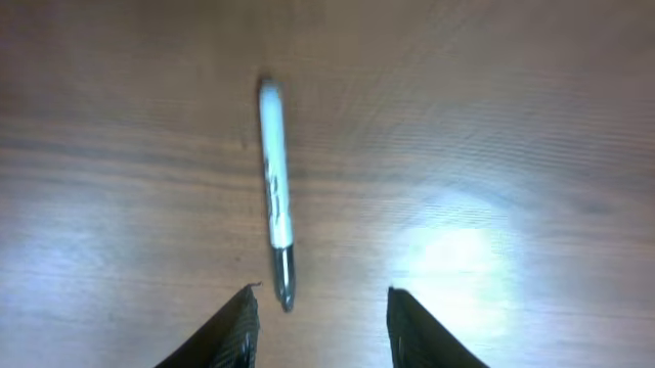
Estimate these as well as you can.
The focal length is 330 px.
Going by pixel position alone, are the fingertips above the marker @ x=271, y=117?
No.

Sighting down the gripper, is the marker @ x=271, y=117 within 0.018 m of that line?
no

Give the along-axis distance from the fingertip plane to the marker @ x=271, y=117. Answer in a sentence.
The forward offset of the marker @ x=271, y=117 from the gripper's fingertips along the gripper's pointing direction is 0.091 m.

